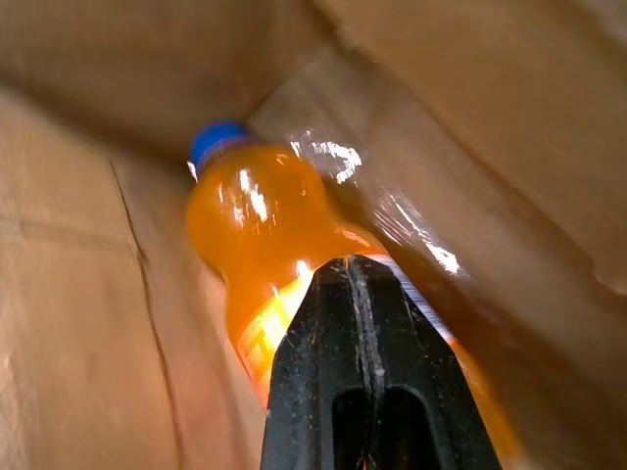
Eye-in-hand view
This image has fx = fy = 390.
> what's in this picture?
a black gripper is reaching toward an orange drink bottle with a blue cap, which is lying against creased brown paper next to some shiny clear plastic.
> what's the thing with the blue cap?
it's a plastic bottle with an orange drink in it.
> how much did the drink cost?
i can't tell what it cost from the photo.
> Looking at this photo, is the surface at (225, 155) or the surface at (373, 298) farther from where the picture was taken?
Probably the surface at (225, 155).
